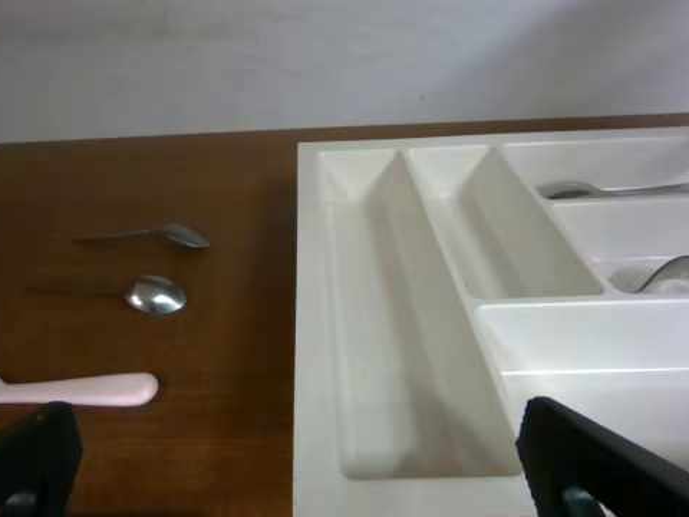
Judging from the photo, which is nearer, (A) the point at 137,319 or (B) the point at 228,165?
(A) the point at 137,319

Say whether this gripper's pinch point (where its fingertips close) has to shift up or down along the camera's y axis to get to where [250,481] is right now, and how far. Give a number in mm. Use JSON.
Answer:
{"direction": "down", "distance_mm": 77}

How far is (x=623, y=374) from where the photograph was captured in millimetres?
283

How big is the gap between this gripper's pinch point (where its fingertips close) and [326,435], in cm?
10.2

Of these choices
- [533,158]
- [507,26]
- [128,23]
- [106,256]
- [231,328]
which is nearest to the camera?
[231,328]

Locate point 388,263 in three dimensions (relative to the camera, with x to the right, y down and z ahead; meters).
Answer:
(0.033, 0.004, 0.365)

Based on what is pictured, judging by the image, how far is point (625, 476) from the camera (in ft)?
0.229

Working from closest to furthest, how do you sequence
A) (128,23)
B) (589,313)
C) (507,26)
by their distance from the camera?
(589,313) → (128,23) → (507,26)

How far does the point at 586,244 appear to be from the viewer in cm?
36.6

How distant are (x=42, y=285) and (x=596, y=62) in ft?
2.024

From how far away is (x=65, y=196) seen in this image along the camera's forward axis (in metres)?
0.449

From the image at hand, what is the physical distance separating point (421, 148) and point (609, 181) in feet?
0.592

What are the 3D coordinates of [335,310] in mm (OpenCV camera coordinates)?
(-7, 36, 323)

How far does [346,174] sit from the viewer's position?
418mm

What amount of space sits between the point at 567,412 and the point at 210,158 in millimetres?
487

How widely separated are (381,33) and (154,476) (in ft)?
1.583

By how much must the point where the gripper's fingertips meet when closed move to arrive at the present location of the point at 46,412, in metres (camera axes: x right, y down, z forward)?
(-0.045, -0.005, -0.014)

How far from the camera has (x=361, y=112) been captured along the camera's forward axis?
56.7 centimetres

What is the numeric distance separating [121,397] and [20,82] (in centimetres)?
45.9

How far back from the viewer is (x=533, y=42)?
1.770 feet

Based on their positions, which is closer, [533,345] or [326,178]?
[533,345]

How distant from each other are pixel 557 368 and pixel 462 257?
11.5 cm

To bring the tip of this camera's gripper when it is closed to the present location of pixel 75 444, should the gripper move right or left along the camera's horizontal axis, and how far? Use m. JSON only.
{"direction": "left", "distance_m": 0.046}

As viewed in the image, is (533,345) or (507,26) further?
(507,26)

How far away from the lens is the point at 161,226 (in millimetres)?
406

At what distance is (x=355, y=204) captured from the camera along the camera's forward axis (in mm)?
427

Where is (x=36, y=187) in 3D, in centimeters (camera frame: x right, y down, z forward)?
(-32.5, -7.5, 46.3)
